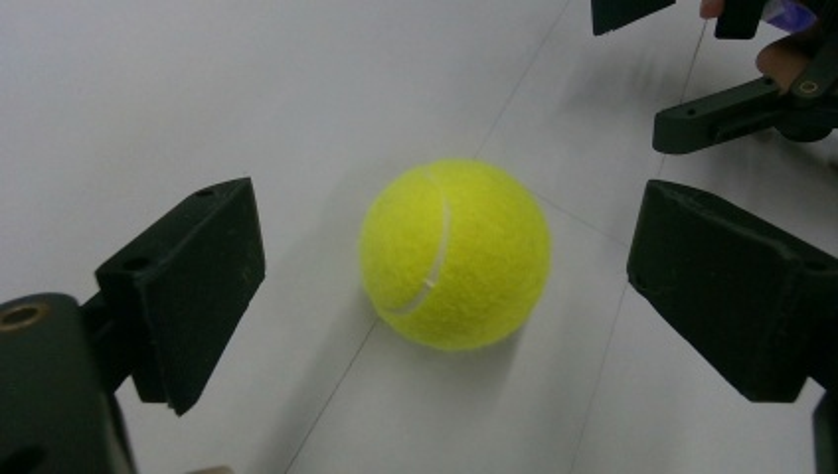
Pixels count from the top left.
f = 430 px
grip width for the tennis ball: 60 millimetres
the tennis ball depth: 123 millimetres
